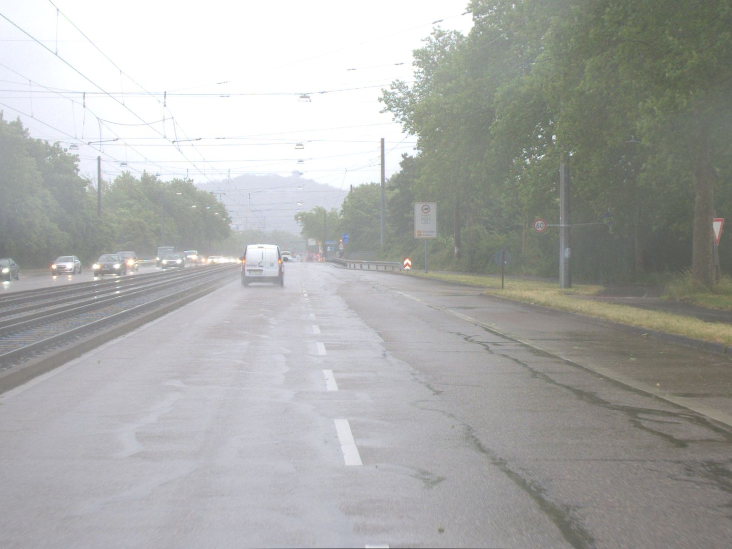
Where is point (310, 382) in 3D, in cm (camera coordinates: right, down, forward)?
(-66, 126, 1847)

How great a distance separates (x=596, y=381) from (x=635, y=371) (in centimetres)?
179

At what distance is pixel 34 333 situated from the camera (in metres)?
31.2

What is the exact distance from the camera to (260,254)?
64760 mm

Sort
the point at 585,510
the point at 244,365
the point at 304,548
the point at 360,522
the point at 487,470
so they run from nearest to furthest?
1. the point at 304,548
2. the point at 360,522
3. the point at 585,510
4. the point at 487,470
5. the point at 244,365

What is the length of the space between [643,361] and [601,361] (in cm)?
59

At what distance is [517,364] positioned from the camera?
21.1m

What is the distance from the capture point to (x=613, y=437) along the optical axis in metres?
12.9

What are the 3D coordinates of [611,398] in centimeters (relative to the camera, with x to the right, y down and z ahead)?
(263, 131, 1674)

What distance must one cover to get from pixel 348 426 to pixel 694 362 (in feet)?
32.9

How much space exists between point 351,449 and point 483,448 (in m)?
1.07

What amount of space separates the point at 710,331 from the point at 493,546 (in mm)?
19032

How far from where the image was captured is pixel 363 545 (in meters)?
8.26

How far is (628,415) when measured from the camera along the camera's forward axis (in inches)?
587

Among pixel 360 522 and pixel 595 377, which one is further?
pixel 595 377

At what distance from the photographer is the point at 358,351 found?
24.2 meters

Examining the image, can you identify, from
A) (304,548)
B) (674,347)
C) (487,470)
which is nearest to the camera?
(304,548)

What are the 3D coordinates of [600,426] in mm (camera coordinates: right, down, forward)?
(2039, 1311, 13628)

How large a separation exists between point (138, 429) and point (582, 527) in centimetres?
558

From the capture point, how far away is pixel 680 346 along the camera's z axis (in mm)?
25247

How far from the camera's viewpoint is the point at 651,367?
22.3 m

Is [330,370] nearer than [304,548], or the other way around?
[304,548]
